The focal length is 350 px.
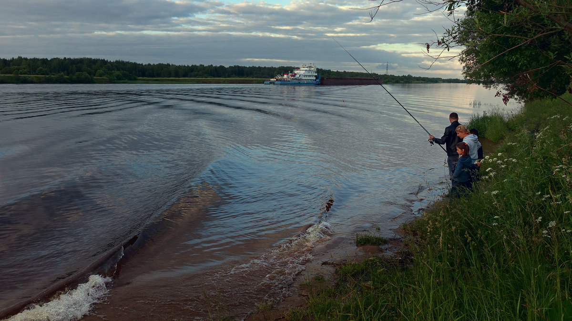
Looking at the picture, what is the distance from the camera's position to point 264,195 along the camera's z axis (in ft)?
35.0

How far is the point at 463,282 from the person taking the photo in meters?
3.86

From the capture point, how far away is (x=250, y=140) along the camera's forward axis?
20.8 m

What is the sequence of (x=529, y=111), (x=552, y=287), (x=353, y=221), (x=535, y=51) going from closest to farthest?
(x=552, y=287)
(x=353, y=221)
(x=535, y=51)
(x=529, y=111)

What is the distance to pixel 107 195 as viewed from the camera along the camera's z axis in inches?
423

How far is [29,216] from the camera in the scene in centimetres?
902

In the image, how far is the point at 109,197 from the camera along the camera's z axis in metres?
10.5

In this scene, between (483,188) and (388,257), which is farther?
(483,188)

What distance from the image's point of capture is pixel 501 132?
1678cm

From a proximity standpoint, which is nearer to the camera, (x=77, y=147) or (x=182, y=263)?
(x=182, y=263)

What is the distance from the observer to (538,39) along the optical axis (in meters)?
8.91

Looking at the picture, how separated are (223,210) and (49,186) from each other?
20.5 feet

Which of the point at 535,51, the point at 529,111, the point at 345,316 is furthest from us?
the point at 529,111

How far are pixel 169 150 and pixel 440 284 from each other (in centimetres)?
1572

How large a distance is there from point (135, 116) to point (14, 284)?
27.2m

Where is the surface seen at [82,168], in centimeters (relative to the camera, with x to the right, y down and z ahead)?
(-788, 31, 1366)

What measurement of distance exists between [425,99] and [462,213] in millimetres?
55202

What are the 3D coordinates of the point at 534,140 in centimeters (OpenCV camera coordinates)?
(514, -41, 730)

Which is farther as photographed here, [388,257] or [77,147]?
[77,147]

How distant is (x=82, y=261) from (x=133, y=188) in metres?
4.98

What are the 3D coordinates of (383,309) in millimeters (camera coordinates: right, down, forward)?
(1047, 1611, 3816)

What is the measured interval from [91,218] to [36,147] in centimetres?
1177

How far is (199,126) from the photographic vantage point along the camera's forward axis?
26.3 meters
